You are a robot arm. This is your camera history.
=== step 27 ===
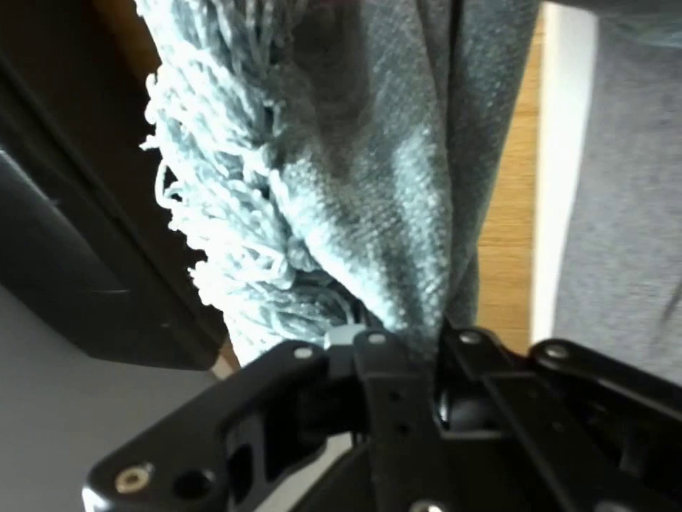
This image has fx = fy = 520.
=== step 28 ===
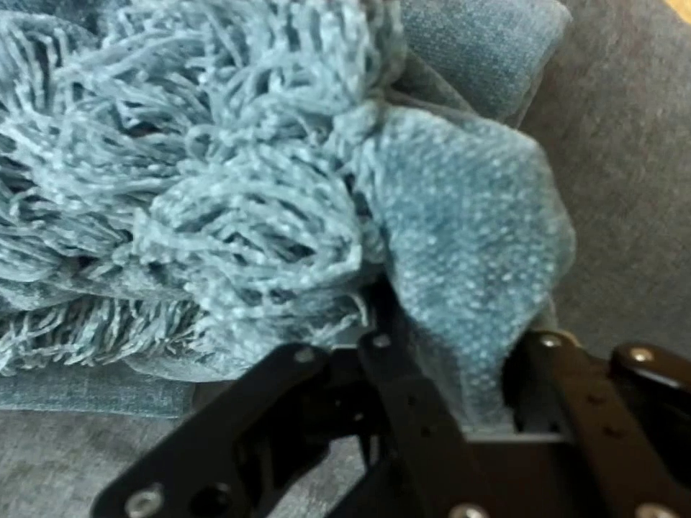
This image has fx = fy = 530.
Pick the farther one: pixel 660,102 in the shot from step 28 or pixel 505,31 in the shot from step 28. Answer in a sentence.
Comparing how far pixel 660,102 in the shot from step 28 and pixel 505,31 in the shot from step 28 are from the camera, the farther is pixel 660,102 in the shot from step 28.
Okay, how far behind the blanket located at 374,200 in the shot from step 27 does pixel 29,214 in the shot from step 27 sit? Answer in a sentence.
Pixel 29,214 in the shot from step 27 is farther from the camera than the blanket located at 374,200 in the shot from step 27 by 0.824 meters.
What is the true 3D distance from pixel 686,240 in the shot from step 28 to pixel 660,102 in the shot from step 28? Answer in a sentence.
Between pixel 686,240 in the shot from step 28 and pixel 660,102 in the shot from step 28, the distance is 0.109 meters.
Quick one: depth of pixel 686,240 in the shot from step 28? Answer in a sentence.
The camera depth at pixel 686,240 in the shot from step 28 is 0.420 meters.
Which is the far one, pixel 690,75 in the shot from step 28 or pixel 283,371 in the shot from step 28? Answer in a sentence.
Of pixel 690,75 in the shot from step 28 and pixel 283,371 in the shot from step 28, the camera is farther from pixel 690,75 in the shot from step 28.
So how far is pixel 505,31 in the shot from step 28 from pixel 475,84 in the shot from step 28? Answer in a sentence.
The Euclidean distance from pixel 505,31 in the shot from step 28 to pixel 475,84 in the shot from step 28 measures 0.032 meters.
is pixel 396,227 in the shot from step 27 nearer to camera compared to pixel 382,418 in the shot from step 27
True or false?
False.
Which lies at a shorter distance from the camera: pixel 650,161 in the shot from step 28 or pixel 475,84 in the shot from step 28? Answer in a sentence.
Of pixel 475,84 in the shot from step 28 and pixel 650,161 in the shot from step 28, the one nearer the lens is pixel 475,84 in the shot from step 28.
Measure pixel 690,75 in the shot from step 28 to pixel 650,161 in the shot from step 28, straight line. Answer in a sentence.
The real-world distance between pixel 690,75 in the shot from step 28 and pixel 650,161 in the shot from step 28 is approximately 0.081 meters.
